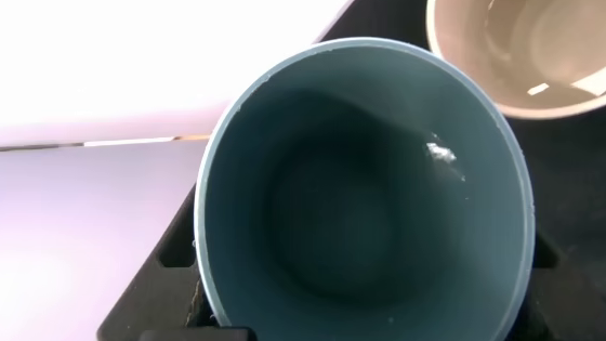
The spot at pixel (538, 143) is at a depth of 7.7 inches.
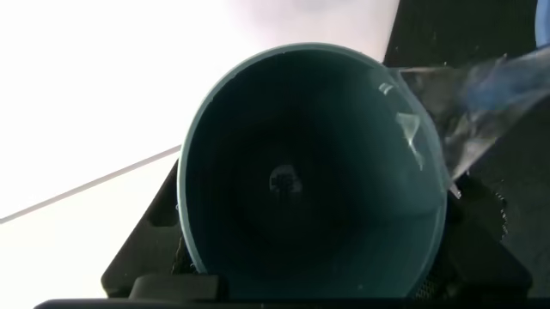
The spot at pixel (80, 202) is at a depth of 12.4 inches.
